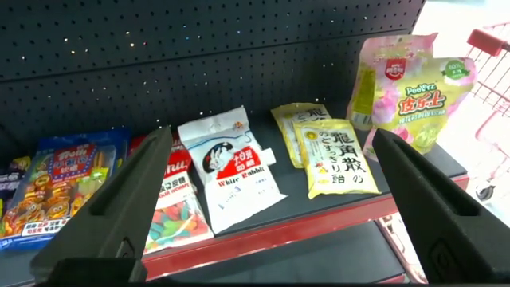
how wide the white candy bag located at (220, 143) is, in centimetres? 12.4 cm.
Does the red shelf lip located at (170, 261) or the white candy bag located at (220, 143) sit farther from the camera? The white candy bag.
